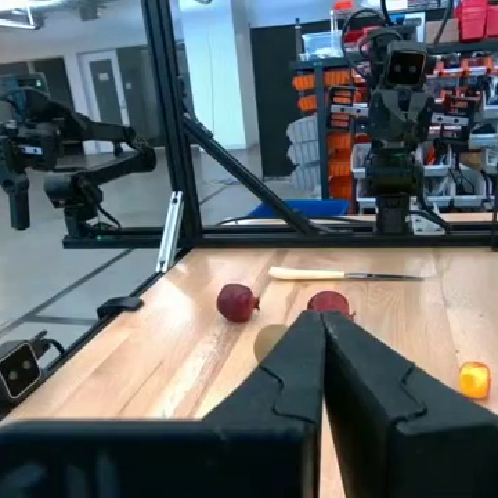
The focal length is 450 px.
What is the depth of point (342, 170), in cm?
279.6
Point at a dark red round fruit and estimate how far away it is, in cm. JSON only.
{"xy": [237, 302], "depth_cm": 54.2}
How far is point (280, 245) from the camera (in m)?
0.789
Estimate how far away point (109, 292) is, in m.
2.708
